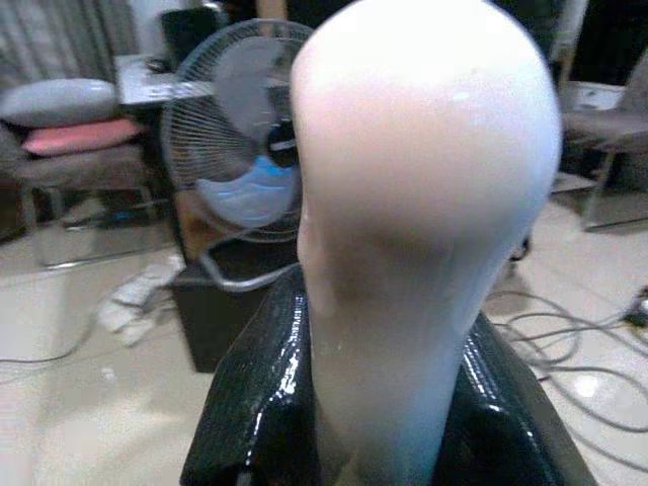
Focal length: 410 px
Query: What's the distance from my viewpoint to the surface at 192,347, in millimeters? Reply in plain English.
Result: The surface at 192,347 has a depth from the camera of 951 millimeters.
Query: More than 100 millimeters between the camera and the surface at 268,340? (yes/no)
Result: no
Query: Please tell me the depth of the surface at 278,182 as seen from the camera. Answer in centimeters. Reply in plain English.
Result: From where the picture was taken, the surface at 278,182 is about 82.0 centimeters away.
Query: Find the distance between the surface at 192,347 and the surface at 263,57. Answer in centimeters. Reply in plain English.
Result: Between the surface at 192,347 and the surface at 263,57, the distance is 64.2 centimeters.
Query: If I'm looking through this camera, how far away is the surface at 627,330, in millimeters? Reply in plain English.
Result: The range from the camera to the surface at 627,330 is 1067 millimeters.
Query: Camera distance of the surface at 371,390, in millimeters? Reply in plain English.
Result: From the lens, the surface at 371,390 is about 56 millimeters away.
